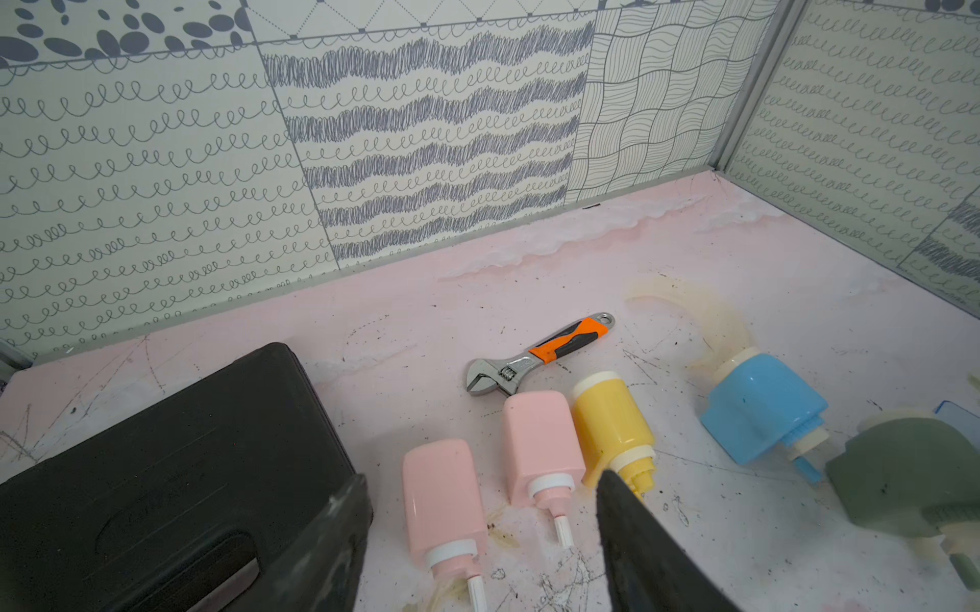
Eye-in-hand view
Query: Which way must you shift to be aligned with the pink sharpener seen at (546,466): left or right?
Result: Right, that's it.
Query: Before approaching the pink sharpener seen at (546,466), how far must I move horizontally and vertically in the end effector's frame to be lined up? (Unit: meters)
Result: The gripper should go 0.046 meters right and 0.128 meters down.
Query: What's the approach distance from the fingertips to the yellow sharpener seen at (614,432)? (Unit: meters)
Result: 0.128 meters along the approach axis.
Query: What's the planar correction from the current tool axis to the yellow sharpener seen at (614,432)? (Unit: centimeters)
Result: It's 10.0 centimeters right and 11.7 centimeters down.
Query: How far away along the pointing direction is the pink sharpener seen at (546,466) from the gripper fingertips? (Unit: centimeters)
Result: About 10.8 centimeters along the axis.
